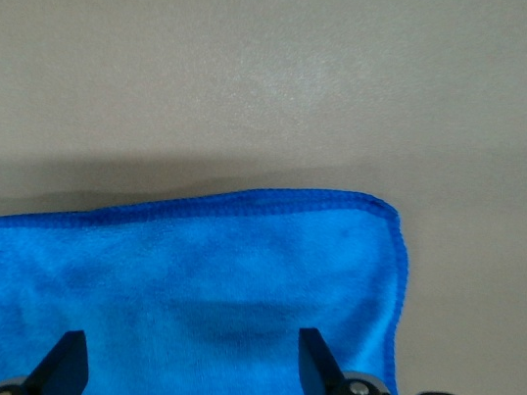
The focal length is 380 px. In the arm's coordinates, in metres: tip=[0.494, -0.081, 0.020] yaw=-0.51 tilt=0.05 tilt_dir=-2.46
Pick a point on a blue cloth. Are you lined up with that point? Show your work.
Blue cloth: pixel (190, 294)
Spot straight below the gripper: (196, 313)
Error right in the image ≈ -0.004 m
Error up in the image ≈ 0.011 m
Image right, in the arm's axes = (cos(yaw), sin(yaw)) = (cos(-0.51), sin(-0.51)) = (0.873, -0.488)
Image up, in the arm's axes = (-sin(yaw), cos(yaw)) = (0.488, 0.873)
Move = error right × image right + error up × image up = -0.004 × (0.873, -0.488) + 0.011 × (0.488, 0.873) = (0.002, 0.012) m
New position = tip + move = (0.494, -0.081) + (0.002, 0.012) = (0.496, -0.069) m
Distance to move = √(0.002² + 0.012²) = 0.012 m
Lined up (within 0.02 m)? 0.012 < 0.02, so yes
